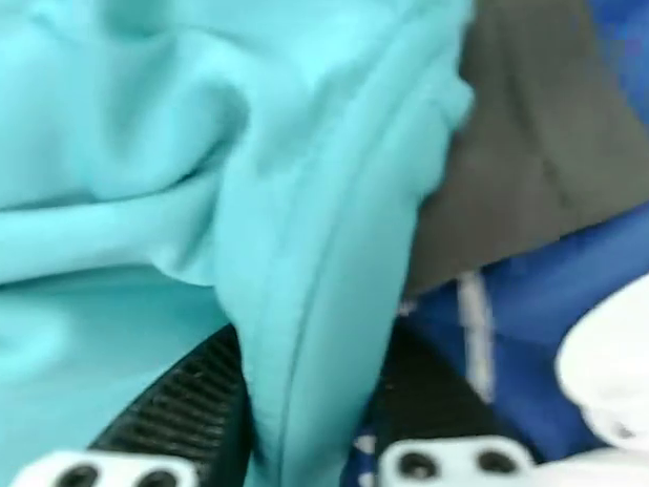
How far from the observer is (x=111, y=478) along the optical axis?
0.070m

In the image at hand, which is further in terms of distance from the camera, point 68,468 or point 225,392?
point 225,392

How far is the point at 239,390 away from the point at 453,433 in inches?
1.62

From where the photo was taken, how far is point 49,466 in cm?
7.2

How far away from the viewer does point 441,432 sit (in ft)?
0.272

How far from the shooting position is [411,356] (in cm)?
10.6

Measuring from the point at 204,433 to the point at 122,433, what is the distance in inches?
0.54

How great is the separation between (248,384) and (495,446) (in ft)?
0.158

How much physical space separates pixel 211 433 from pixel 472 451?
0.143ft

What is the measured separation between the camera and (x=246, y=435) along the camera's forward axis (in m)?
0.098

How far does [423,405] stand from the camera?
9.0 cm

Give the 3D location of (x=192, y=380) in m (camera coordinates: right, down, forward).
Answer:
(-0.027, 0.028, 0.096)

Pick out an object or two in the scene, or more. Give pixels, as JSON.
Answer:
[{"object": "blue shirt", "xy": [535, 283]}, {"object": "dark grey shirt", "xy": [525, 148]}, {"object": "teal shirt", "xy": [114, 148]}]

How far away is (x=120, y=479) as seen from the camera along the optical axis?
0.070 meters

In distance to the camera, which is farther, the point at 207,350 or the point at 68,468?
the point at 207,350

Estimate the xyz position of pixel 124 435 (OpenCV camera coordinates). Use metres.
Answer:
(-0.034, 0.033, 0.082)

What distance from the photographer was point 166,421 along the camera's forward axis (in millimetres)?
86
